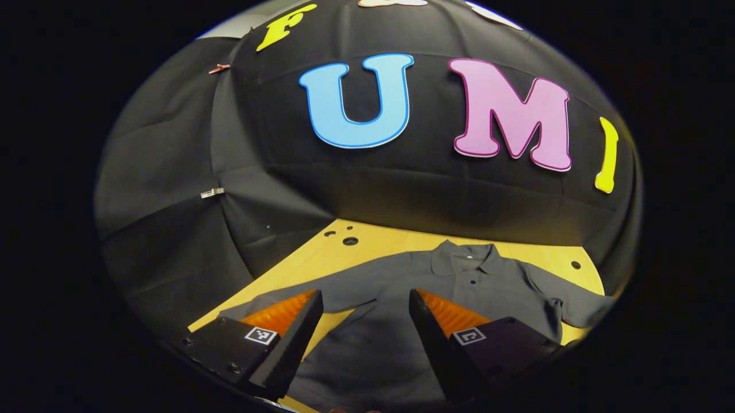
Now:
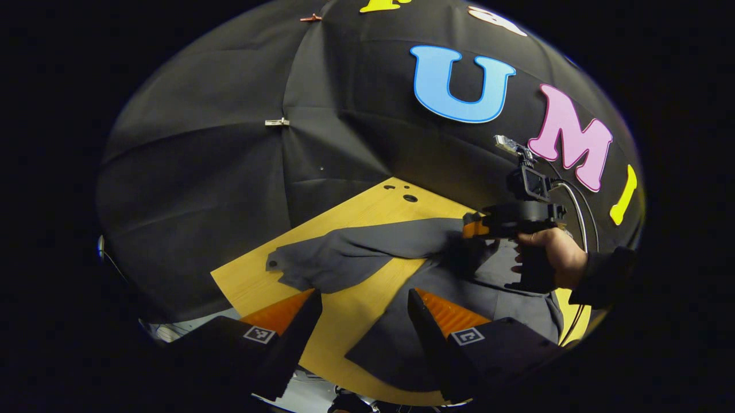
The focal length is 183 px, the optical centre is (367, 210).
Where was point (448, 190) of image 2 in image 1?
[391, 221]
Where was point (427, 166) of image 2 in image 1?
[359, 202]
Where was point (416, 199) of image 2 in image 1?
[356, 241]
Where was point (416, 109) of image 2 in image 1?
[324, 147]
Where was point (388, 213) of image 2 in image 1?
[326, 265]
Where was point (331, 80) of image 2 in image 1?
[248, 136]
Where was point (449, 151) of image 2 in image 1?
[373, 182]
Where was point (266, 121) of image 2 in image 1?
[202, 194]
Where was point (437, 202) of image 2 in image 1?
[381, 238]
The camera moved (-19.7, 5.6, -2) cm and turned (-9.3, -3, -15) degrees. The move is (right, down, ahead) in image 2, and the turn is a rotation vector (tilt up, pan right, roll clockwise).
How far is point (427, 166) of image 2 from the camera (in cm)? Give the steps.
Match in image 1: (359, 202)
Lens distortion: too large to triangulate
Depth: about 64.8 cm
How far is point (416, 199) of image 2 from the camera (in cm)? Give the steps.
Match in image 1: (356, 241)
Lens distortion: small
With the camera's turn undone = (356, 241) rotated by (9.3, 3, 15) degrees = (362, 209)
Disparity in x = 362 - 416 = -54 px
Pixels from centre = 362 - 367 = -5 px
Depth = (focal length * move right - pixels from centre * move ahead) / disparity = (183 * (-19.7) - (-5) * (-2)) / (-54) = (-3605.1 - 10) / (-54) = -3615.1 / (-54) = 66.9 cm
